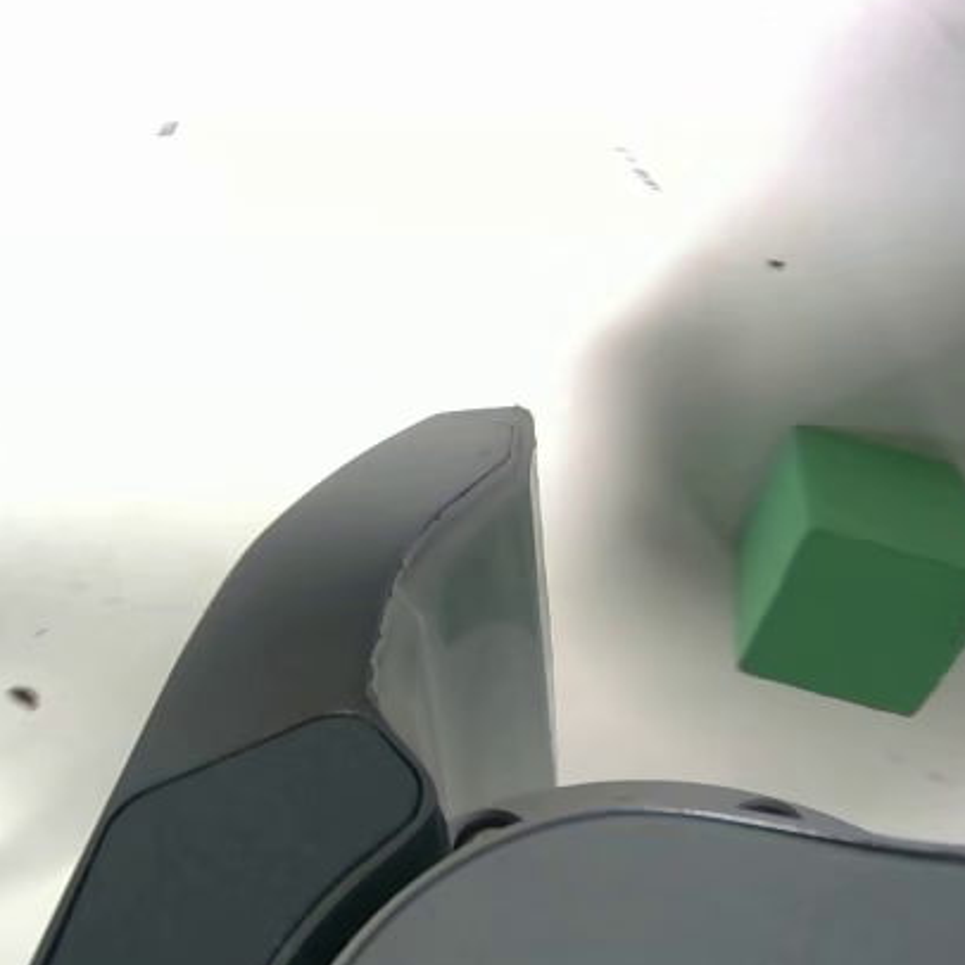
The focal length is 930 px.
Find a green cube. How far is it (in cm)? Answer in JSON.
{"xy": [871, 566], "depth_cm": 17.8}
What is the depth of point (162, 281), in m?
0.21
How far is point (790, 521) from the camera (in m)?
0.19
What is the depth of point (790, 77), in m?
0.17
